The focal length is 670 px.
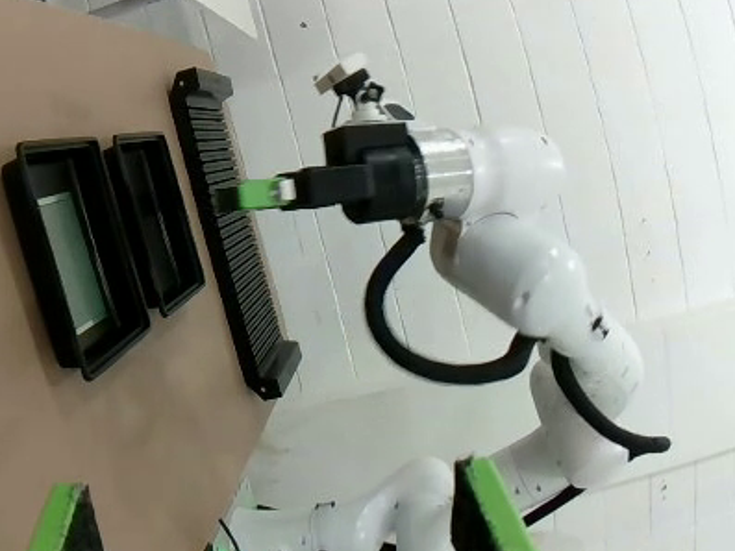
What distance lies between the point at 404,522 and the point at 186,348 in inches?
20.39

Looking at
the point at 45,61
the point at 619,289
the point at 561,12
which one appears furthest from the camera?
the point at 619,289

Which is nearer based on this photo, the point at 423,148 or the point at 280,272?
the point at 423,148

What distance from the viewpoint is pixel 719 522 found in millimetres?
2241

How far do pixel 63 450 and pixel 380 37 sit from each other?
5.864 ft

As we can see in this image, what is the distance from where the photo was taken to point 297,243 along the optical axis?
6.828ft

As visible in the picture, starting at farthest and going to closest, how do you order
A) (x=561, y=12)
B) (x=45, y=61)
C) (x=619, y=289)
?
(x=619, y=289) → (x=561, y=12) → (x=45, y=61)

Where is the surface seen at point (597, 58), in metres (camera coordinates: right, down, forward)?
(0.737, -0.680, 1.967)

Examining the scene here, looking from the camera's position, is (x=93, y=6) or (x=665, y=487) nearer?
(x=93, y=6)

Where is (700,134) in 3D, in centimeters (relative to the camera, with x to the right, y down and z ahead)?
(110.4, -45.9, 199.2)

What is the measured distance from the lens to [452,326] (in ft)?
6.92

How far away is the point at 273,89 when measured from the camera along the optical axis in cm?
204.1

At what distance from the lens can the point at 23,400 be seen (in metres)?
0.42

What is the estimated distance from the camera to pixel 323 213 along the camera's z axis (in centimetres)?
206.3

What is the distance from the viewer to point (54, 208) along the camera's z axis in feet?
1.69

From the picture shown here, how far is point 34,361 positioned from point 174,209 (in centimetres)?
32.1

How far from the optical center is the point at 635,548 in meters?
2.29

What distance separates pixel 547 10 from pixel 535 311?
5.493 ft

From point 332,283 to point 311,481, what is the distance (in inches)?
26.36

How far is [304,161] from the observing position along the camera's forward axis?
2.08 meters

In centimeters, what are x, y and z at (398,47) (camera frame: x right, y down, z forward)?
(10.7, -70.7, 199.8)

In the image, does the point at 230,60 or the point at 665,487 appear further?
the point at 665,487

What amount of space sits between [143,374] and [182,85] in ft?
1.36
